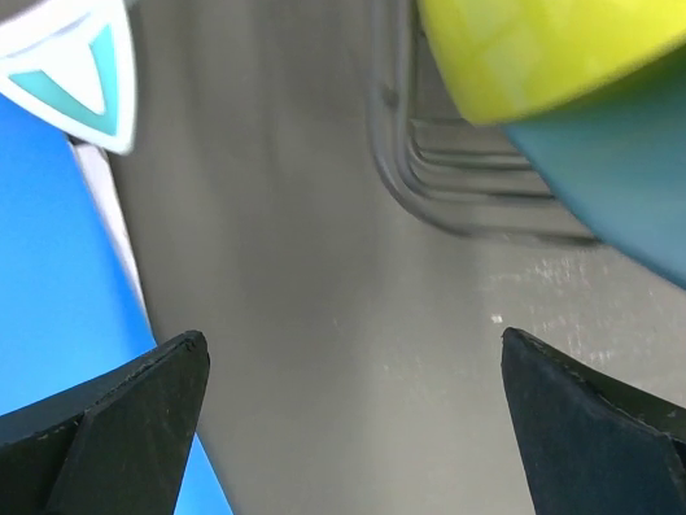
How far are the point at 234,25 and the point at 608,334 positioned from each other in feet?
0.649

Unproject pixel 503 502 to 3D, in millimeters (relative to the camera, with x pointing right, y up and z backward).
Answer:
(73, -111, -223)

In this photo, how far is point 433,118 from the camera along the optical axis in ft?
0.658

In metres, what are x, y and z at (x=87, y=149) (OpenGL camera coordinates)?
(-0.098, 0.041, -0.195)

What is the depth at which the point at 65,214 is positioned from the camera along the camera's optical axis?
0.647ft

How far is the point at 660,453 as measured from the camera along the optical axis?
0.066 m

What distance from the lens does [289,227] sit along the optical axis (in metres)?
0.204

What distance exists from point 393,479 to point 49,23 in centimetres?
21.6

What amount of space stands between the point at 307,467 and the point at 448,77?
0.556ft

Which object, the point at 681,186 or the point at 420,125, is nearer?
the point at 681,186

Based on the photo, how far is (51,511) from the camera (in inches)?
2.99

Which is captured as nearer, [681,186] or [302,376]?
[681,186]

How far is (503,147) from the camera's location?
0.666 feet

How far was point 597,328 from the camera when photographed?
214 mm

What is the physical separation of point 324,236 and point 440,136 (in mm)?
60

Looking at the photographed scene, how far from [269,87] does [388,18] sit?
0.052 m

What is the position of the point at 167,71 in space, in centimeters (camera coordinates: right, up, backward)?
(-6.7, 7.1, -19.5)

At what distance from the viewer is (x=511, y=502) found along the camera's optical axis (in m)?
0.223

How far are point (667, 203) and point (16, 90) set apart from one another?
7.38 inches

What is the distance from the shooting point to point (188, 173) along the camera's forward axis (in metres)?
0.200

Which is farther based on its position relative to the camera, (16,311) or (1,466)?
(16,311)
